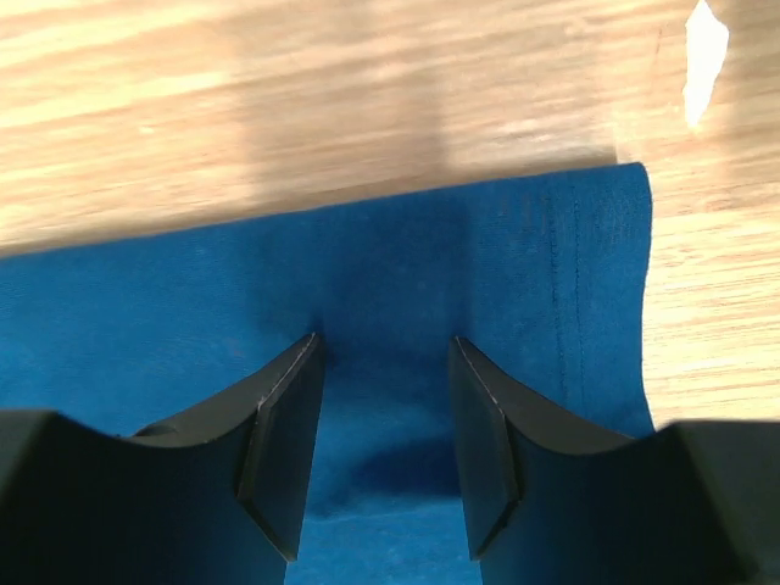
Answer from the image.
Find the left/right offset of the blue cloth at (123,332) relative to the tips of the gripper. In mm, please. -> Left by 85 mm.
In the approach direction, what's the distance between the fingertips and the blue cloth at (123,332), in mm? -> Around 7 mm.
